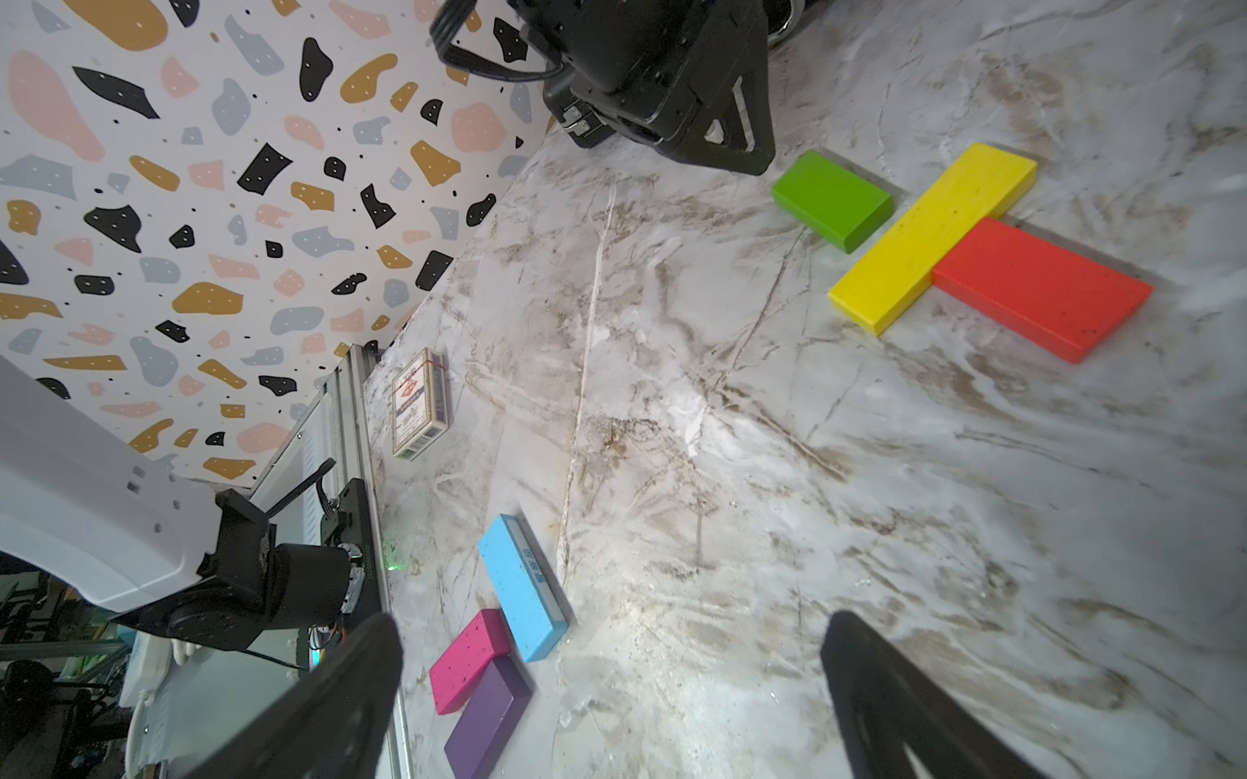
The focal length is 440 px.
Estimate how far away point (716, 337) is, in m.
0.267
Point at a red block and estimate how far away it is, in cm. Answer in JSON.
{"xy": [1054, 296], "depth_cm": 16.8}
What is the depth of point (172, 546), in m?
0.282
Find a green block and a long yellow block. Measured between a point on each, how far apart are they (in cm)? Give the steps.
Green block: pixel (842, 206), depth ≈ 23.1 cm
Long yellow block: pixel (984, 182), depth ≈ 19.5 cm
Difference across the image ≈ 4.5 cm
Depth difference = 23.1 − 19.5 = 3.6 cm
Distance = √(difference across the image² + depth difference²) = √(4.5² + 3.6²) = 5.8 cm
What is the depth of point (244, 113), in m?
0.421
